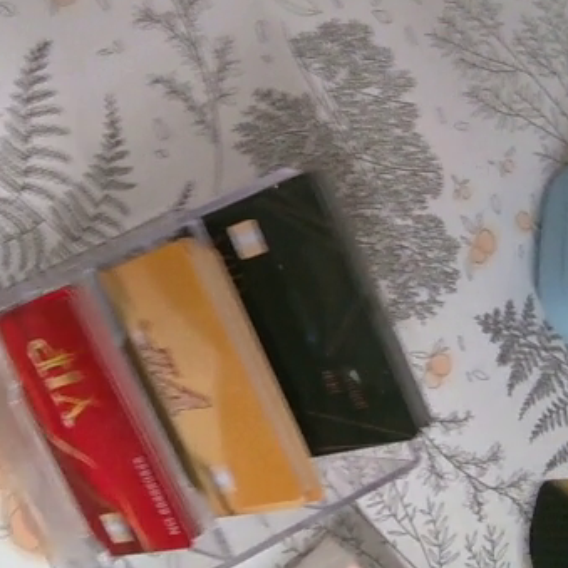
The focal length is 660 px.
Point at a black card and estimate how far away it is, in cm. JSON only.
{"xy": [334, 352], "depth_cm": 20.0}
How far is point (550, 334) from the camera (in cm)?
30.5
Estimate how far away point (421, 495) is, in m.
0.280
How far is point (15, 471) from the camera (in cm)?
21.7
